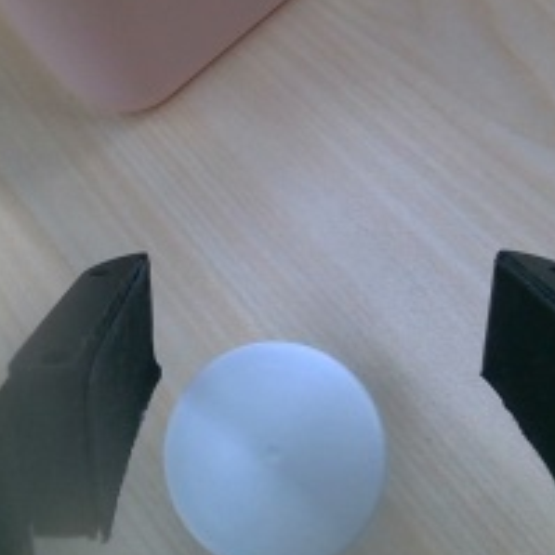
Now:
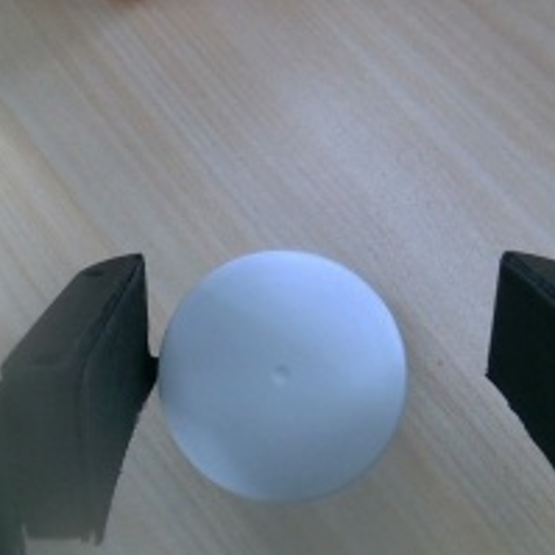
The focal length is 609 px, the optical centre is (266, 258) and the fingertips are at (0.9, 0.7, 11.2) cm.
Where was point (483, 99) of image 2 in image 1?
[457, 194]
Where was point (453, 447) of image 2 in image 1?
[445, 523]
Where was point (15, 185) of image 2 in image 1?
[35, 281]
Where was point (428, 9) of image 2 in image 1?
[404, 117]
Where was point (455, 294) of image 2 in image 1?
[441, 373]
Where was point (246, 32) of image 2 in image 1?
[243, 140]
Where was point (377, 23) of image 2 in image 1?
[359, 130]
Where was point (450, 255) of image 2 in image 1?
[434, 337]
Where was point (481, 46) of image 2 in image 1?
[452, 147]
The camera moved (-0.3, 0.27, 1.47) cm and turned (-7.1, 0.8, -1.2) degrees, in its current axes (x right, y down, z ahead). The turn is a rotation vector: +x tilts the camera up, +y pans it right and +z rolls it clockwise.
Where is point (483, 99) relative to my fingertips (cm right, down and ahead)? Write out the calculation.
Same point in image 1: (457, 194)
Lens distortion: small
Without the rotation = (457, 194) rotated by (7.1, -0.8, 1.2) degrees = (454, 121)
Parallax in x = 454 - 483 = -29 px
Pixels from centre = 454 - 266 = 188 px
Depth = (focal length * move right - pixels from centre * move ahead) / parallax = (609 * (-0.3) - 188 * 1.47) / (-29) = (-182.7 - 276.36) / (-29) = -459.06 / (-29) = 15.8 cm
Right of the camera = (x - centre x) * depth / focal length = (483 - 266) * 15.8 / 609 = 5.6 cm
Down from the camera = (y - centre y) * depth / focal length = (99 - 258) * 15.8 / 609 = -4.1 cm
From the fingertips = (right, down, depth) - fingertips = (5.6, -4.1, 15.8) - (0.9, 0.7, 11.2) = (4.7, -4.8, 4.6) cm
Between the fingers? no
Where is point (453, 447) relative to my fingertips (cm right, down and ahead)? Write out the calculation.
Same point in image 1: (445, 523)
Lens distortion: small
Without the rotation = (445, 523) rotated by (7.1, -0.8, 1.2) degrees = (424, 440)
Parallax in x = 424 - 453 = -29 px
Pixels from centre = 424 - 266 = 158 px
Depth = (focal length * move right - pixels from centre * move ahead) / parallax = (609 * (-0.3) - 158 * 1.47) / (-29) = (-182.7 - 232.26) / (-29) = -414.96 / (-29) = 14.3 cm
Right of the camera = (x - centre x) * depth / focal length = (453 - 266) * 14.3 / 609 = 4.4 cm
Down from the camera = (y - centre y) * depth / focal length = (447 - 258) * 14.3 / 609 = 4.4 cm
From the fingertips = (right, down, depth) - fingertips = (4.4, 4.4, 14.3) - (0.9, 0.7, 11.2) = (3.5, 3.7, 3.1) cm
Between the fingers? no
